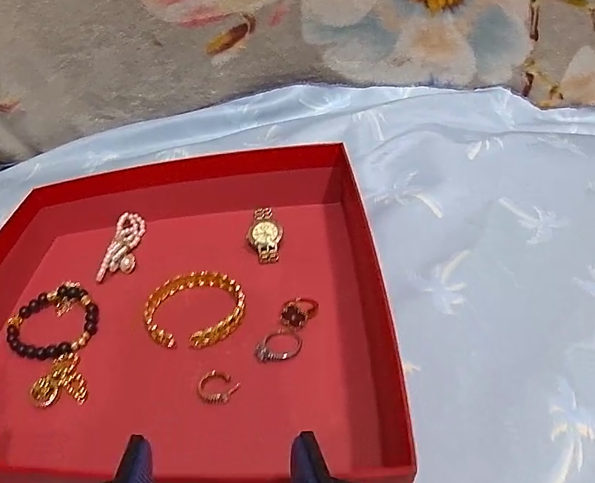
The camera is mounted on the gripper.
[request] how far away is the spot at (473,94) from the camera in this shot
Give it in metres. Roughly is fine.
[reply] 0.42 metres.
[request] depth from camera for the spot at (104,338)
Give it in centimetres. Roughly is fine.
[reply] 24 centimetres.
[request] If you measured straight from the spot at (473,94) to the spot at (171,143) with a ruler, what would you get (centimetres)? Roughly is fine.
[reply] 30 centimetres.
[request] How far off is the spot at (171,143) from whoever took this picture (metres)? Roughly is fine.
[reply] 0.42 metres.
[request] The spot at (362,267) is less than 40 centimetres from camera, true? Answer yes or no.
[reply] Yes.
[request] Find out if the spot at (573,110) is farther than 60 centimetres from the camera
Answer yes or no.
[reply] No.
